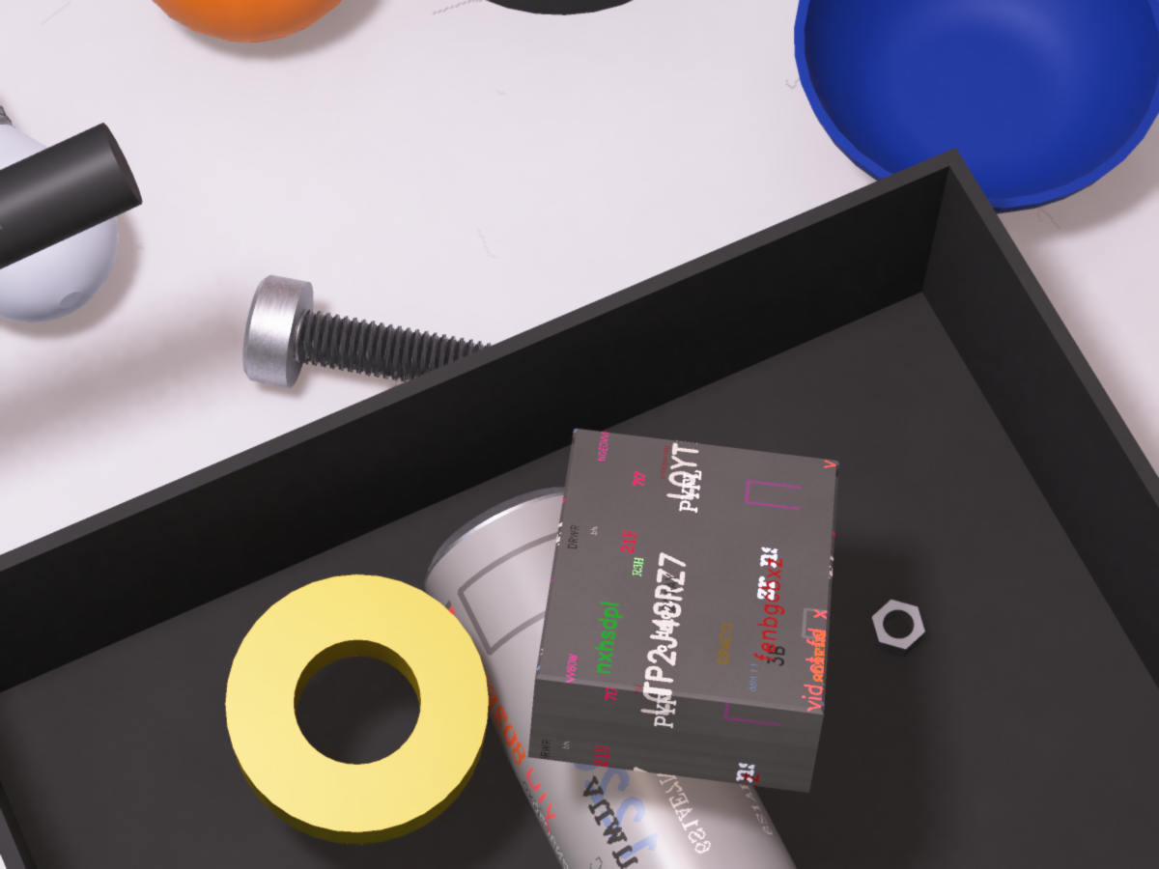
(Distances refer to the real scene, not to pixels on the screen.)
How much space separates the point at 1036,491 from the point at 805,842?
0.12 metres

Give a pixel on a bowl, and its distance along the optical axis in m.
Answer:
(984, 87), 0.902 m

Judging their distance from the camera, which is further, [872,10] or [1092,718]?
[872,10]

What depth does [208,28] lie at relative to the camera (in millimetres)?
883

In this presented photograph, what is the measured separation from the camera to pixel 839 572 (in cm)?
83.7

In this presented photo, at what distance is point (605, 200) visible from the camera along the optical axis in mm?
890

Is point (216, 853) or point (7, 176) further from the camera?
point (216, 853)

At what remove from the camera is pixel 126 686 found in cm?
82.3

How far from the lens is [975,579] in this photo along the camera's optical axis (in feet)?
2.74

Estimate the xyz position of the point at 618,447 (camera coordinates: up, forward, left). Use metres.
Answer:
(-0.003, 0.767, -0.010)

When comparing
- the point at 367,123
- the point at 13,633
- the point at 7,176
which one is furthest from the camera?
the point at 367,123

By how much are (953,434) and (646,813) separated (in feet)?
0.54

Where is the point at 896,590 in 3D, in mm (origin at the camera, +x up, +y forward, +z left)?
(-43, 835, -87)

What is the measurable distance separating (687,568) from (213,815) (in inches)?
6.20

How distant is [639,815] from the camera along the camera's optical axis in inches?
29.66

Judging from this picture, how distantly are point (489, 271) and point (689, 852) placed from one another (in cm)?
20.7

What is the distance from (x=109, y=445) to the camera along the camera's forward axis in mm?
857

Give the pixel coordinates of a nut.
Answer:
[904,615]

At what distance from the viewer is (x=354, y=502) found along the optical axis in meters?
0.82
